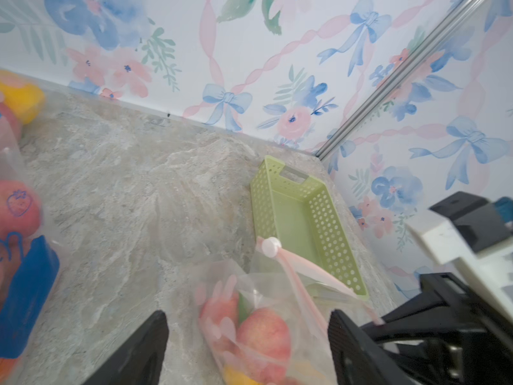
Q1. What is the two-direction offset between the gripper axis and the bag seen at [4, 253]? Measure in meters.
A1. It's 0.199 meters to the left and 0.030 meters down in the gripper's frame.

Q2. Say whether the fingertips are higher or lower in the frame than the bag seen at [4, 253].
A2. In the frame, the fingertips appear lower than the bag seen at [4, 253].

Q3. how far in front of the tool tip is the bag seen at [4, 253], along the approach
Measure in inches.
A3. Around 2.9 inches to go.

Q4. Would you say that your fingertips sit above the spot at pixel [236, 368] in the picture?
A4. Yes.

